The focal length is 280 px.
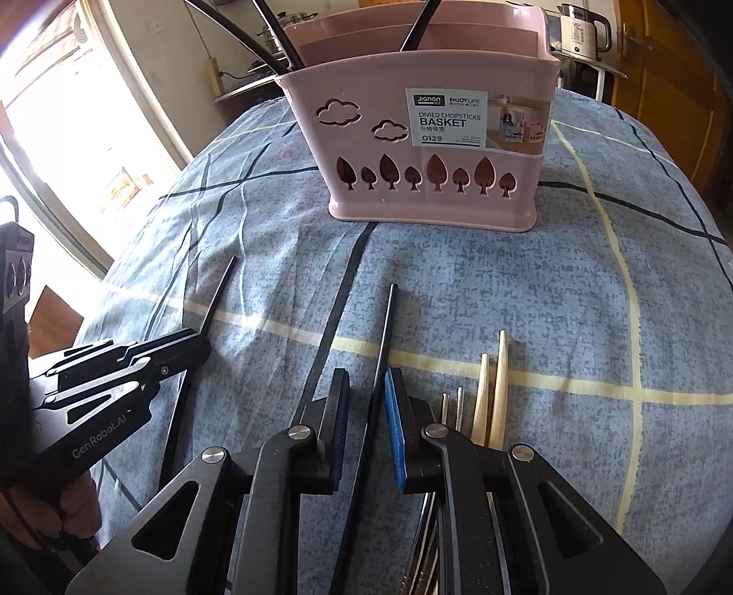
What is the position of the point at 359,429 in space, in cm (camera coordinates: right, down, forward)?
(-0.2, 5.4, 11.8)

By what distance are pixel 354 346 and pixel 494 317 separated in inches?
2.79

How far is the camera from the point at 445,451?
6.9 cm

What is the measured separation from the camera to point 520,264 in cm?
13.9

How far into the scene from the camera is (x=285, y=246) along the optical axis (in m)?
0.186

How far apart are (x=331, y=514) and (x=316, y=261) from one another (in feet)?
0.465

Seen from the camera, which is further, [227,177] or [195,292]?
[227,177]

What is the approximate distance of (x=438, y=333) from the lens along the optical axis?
0.133 metres

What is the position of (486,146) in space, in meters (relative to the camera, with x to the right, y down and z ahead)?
(0.062, -0.082, 0.118)

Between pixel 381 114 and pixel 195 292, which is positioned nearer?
pixel 381 114

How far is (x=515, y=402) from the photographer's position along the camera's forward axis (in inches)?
4.20

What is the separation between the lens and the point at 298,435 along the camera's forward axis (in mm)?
75

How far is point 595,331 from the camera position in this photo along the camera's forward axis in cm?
10.8

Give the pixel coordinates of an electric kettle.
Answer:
[584, 27]

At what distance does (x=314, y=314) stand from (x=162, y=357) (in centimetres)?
9.1

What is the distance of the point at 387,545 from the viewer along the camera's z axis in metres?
0.088

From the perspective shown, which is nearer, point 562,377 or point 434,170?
point 562,377

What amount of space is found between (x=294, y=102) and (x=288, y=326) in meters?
0.127

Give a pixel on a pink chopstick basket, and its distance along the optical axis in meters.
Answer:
(435, 151), 0.131 meters
